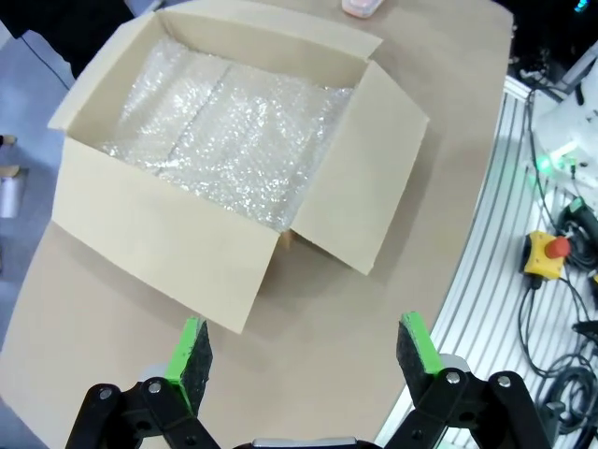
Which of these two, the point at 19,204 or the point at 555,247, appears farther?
the point at 19,204

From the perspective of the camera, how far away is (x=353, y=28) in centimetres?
47.8

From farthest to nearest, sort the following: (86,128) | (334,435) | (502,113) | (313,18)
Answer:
(502,113), (313,18), (86,128), (334,435)

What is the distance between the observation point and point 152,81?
1.587 feet

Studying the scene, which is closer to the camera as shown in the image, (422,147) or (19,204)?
(422,147)

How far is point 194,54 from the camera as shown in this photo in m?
0.505

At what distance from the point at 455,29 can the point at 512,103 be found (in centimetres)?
26.5

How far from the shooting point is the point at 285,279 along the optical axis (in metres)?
0.433

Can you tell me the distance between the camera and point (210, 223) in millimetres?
356

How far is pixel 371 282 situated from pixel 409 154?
6.80 inches

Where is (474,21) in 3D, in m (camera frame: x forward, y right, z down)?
(0.541, 0.364, -0.431)

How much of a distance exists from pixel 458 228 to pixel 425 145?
5.22 inches

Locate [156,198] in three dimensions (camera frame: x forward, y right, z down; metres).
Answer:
(0.365, -0.163, -0.035)

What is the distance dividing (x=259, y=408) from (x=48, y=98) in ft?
7.281

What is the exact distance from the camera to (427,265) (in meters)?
0.433

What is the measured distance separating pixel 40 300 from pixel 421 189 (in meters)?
0.616

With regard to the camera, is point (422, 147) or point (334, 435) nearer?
point (334, 435)

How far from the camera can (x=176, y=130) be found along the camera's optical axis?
0.460 meters

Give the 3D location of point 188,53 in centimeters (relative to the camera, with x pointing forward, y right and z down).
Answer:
(50.2, -18.7, -29.8)

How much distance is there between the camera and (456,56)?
51.5 cm

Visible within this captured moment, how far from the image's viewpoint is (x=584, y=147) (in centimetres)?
52.7

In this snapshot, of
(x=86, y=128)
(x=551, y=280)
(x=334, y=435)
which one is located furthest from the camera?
(x=551, y=280)

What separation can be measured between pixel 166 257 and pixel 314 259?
185 mm
